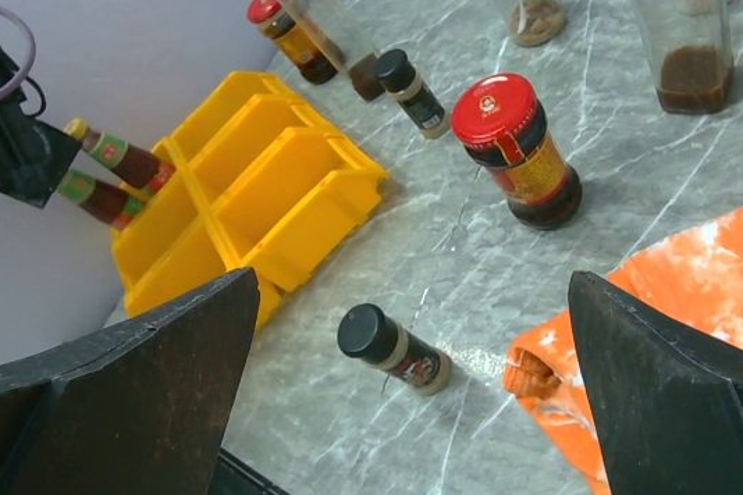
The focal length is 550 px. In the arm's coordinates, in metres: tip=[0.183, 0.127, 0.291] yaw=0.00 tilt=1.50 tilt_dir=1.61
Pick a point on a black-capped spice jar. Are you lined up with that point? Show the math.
Black-capped spice jar: pixel (373, 338)
Going straight down, the gripper lands at: (647, 465)
Gap right in the picture ≈ -0.145 m
Gap up in the picture ≈ 0.078 m
Picture right, in the arm's axes = (cos(yaw), sin(yaw)) = (cos(0.00), sin(0.00)) = (1.000, 0.000)
Picture up, in the arm's axes = (-sin(yaw), cos(yaw)) = (0.000, 1.000)
Move = gap right * picture right + gap up * picture up = -0.145 * (1.000, 0.000) + 0.078 * (0.000, 1.000) = (-0.145, 0.078) m
Target = tip + move = (0.183, 0.127) + (-0.145, 0.078) = (0.038, 0.205) m
Distance to move = sqrt((-0.145)^2 + 0.078^2) = 0.165 m
Lined up (within 0.02 m)? 0.165 >= 0.02, so no
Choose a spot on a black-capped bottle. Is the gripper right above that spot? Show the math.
Black-capped bottle: pixel (398, 77)
Going straight down, the gripper lands at: (647, 465)
Gap right in the picture ≈ -0.145 m
Gap up in the picture ≈ 0.360 m
Picture right, in the arm's axes = (cos(yaw), sin(yaw)) = (cos(0.00), sin(0.00)) = (1.000, 0.000)
Picture up, in the arm's axes = (-sin(yaw), cos(yaw)) = (0.000, 1.000)
Move = gap right * picture right + gap up * picture up = -0.145 * (1.000, 0.000) + 0.360 * (0.000, 1.000) = (-0.145, 0.360) m
Target = tip + move = (0.183, 0.127) + (-0.145, 0.360) = (0.038, 0.487) m
Distance to move = sqrt((-0.145)^2 + 0.360^2) = 0.388 m
Lined up (within 0.02 m)? 0.388 >= 0.02, so no
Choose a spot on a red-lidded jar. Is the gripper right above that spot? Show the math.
Red-lidded jar: pixel (500, 125)
Going straight down, the gripper lands at: (647, 465)
Gap right in the picture ≈ -0.028 m
Gap up in the picture ≈ 0.202 m
Picture right, in the arm's axes = (cos(yaw), sin(yaw)) = (cos(0.00), sin(0.00)) = (1.000, 0.000)
Picture up, in the arm's axes = (-sin(yaw), cos(yaw)) = (0.000, 1.000)
Move = gap right * picture right + gap up * picture up = -0.028 * (1.000, 0.000) + 0.202 * (0.000, 1.000) = (-0.028, 0.202) m
Target = tip + move = (0.183, 0.127) + (-0.028, 0.202) = (0.155, 0.329) m
Distance to move = sqrt((-0.028)^2 + 0.202^2) = 0.204 m
Lined up (within 0.02 m)? 0.204 >= 0.02, so no
